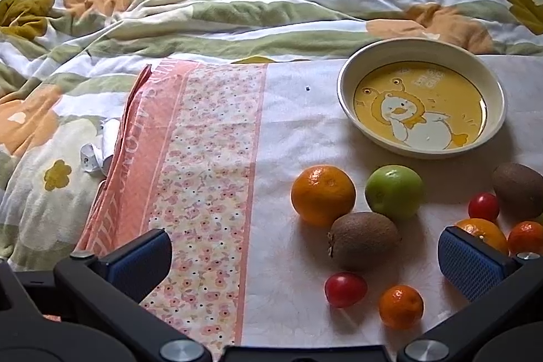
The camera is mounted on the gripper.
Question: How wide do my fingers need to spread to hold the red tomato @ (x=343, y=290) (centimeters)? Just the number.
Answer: 3.5

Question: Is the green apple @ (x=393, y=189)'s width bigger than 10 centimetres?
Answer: No.

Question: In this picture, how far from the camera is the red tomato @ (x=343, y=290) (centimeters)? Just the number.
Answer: 32.8

